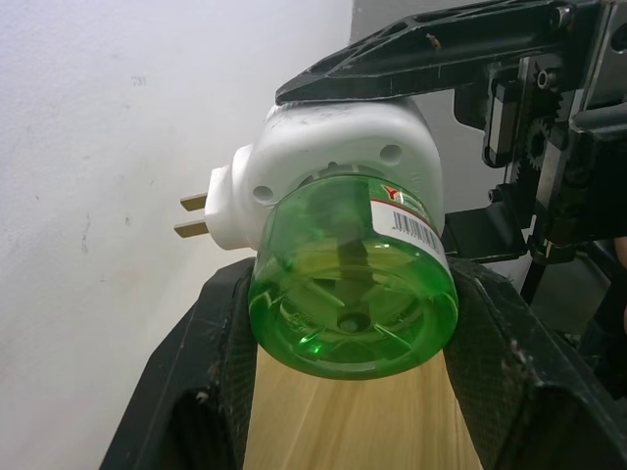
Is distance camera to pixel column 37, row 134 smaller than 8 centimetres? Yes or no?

no

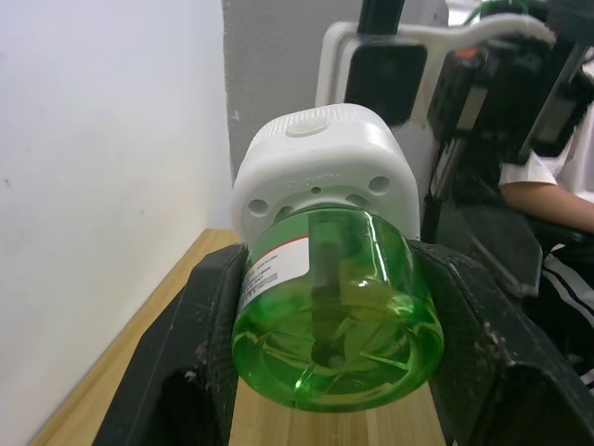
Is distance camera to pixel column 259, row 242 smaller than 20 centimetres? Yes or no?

yes

